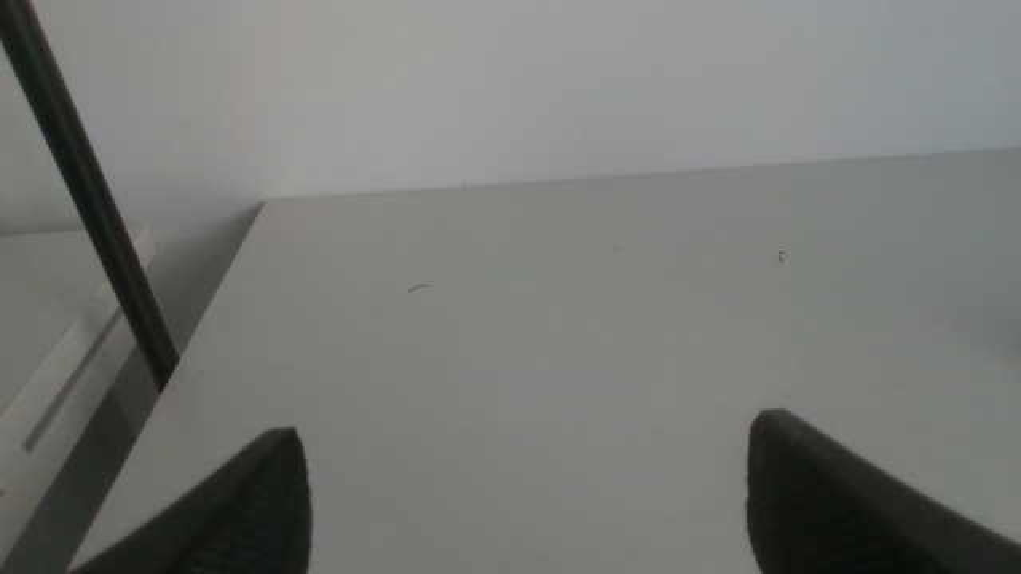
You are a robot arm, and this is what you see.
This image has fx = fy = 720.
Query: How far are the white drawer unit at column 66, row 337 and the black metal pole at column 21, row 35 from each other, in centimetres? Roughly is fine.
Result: 23 centimeters
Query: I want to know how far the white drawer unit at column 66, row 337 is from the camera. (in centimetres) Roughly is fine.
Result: 50 centimeters
